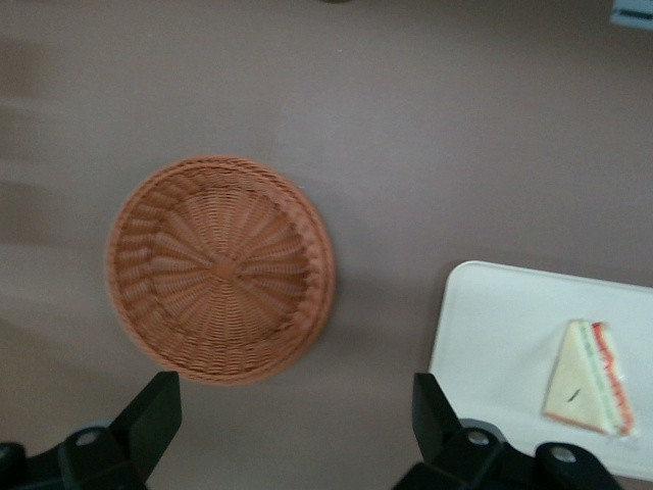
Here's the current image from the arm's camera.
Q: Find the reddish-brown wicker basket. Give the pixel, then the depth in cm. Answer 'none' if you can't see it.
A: (219, 268), 53.4cm
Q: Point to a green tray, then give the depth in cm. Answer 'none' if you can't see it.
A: none
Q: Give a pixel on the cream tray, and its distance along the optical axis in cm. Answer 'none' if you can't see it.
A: (490, 327), 53.9cm
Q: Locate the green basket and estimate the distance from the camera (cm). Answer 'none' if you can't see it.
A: none
